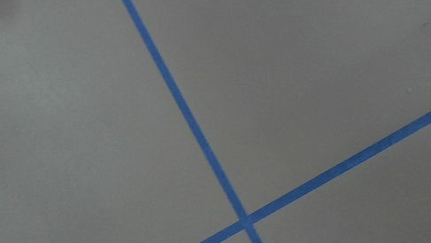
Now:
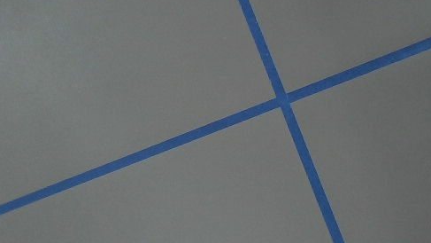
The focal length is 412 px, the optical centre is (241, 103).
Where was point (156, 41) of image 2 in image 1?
[124, 179]
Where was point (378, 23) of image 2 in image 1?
[322, 137]
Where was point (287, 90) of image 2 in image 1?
[248, 212]
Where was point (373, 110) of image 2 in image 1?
[332, 222]
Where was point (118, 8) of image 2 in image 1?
[88, 153]
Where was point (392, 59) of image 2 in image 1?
[341, 170]
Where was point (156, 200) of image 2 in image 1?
out of view
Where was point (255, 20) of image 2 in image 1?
[210, 149]
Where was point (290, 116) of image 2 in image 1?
[255, 237]
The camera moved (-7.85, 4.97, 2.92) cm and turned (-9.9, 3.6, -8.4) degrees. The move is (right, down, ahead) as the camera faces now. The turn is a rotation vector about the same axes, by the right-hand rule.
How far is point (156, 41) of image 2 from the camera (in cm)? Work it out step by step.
In image 1: (124, 179)
Lens distortion: small
Corrected for the turn = (124, 179) rotated by (9.9, -3.6, 8.4) degrees = (92, 88)
Shift in x = 92 - 156 = -64 px
Pixels from centre = 92 - 241 = -149 px
Depth = (focal length · move right - pixels from centre · move ahead) / shift = (412 · (-7.85) - (-149) · 2.92) / (-64) = (-3234.2 - (-435.08)) / (-64) = -2799.12 / (-64) = 43.7 cm
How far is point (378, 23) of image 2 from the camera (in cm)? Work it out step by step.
In image 1: (322, 137)
Lens distortion: small
Corrected for the turn = (322, 137) rotated by (9.9, -3.6, 8.4) degrees = (295, 75)
Shift in x = 295 - 378 = -83 px
Pixels from centre = 295 - 241 = 54 px
Depth = (focal length · move right - pixels from centre · move ahead) / shift = (412 · (-7.85) - 54 · 2.92) / (-83) = (-3234.2 - 157.68) / (-83) = -3391.88 / (-83) = 40.9 cm
